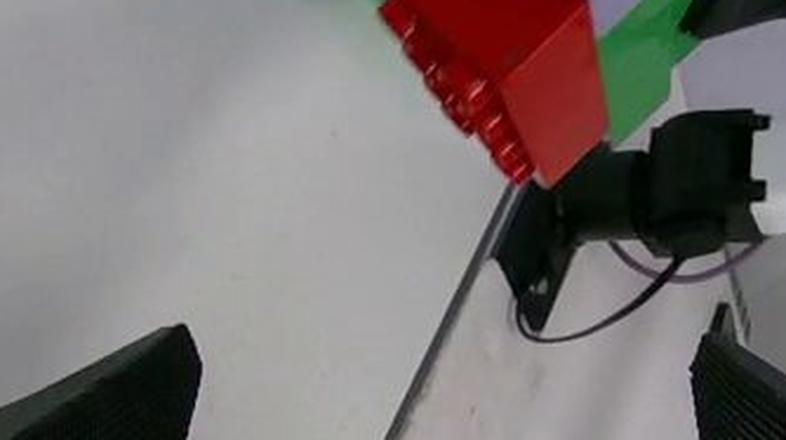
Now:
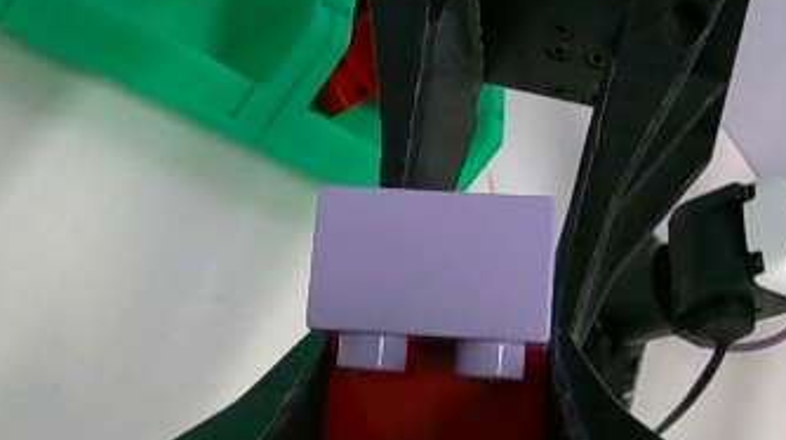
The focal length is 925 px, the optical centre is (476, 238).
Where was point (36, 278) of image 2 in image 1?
out of view
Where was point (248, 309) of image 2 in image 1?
[276, 74]
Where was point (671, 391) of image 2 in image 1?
[591, 301]
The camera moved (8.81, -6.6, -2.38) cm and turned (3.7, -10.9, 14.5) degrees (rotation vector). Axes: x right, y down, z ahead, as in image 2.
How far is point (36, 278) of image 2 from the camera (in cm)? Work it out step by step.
Match in image 1: out of view, so can't triangulate
Depth by eye ≈ 37.5 cm
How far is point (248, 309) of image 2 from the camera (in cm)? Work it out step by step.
Match in image 1: (276, 74)
Lens distortion: small
With the camera's turn undone = (276, 74) rotated by (-3.7, 10.9, -14.5) degrees = (428, 169)
Shift in x = 428 − 248 = 180 px
Pixels from centre = 428 − 476 = -48 px
Depth = (focal length × move right − pixels from centre × move ahead) / shift = (925 × 8.81 − (-48) × (-2.38)) / 180 = (8149.25 − 114.24) / 180 = 8035.01 / 180 = 44.6 cm
